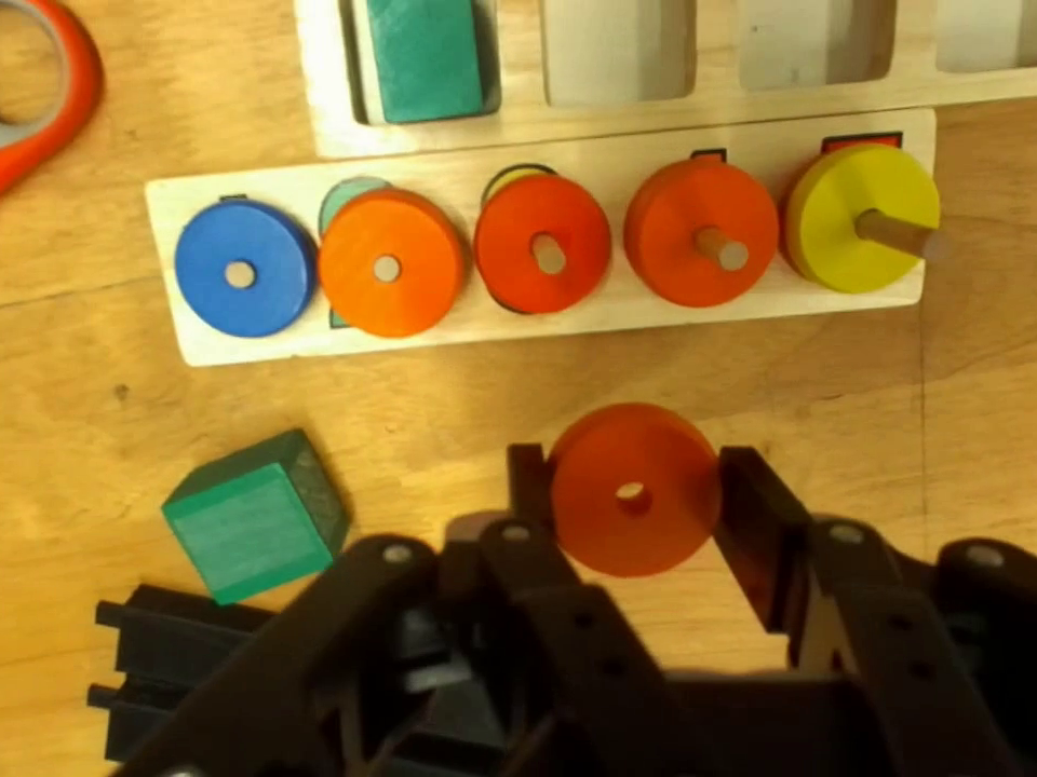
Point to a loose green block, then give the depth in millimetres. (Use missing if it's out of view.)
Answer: (256, 528), 234 millimetres
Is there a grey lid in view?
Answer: no
